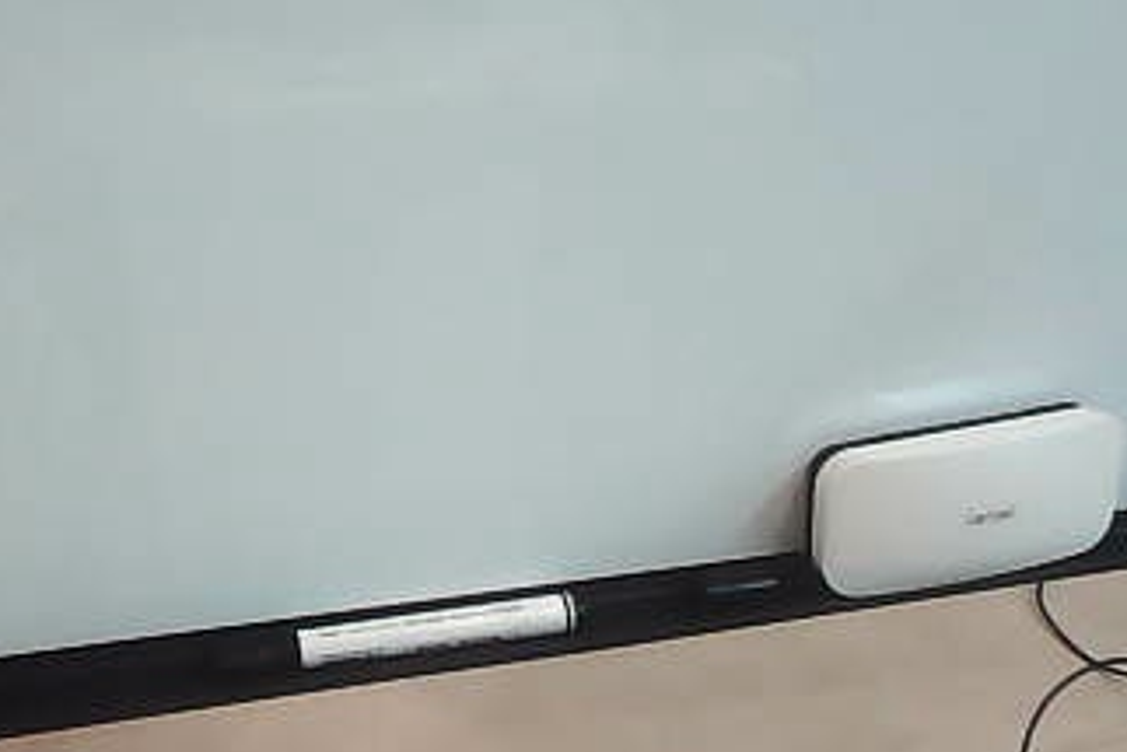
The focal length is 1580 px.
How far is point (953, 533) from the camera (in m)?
0.62
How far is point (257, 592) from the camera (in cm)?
58.6
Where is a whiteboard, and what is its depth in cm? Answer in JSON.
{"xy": [187, 82], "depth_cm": 49.9}
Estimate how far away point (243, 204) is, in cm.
52.1
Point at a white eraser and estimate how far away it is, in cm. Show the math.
Position in the image: (971, 498)
Edge pixels: (808, 533), (1121, 475)
Span in the image = sqrt((1121 - 808)^2 + (533 - 475)^2) = 318 px
Physical span: about 13.4 cm
Depth = focal length * physical span / span in the image = 1580 * 13.4 / 318 = 66.6 cm
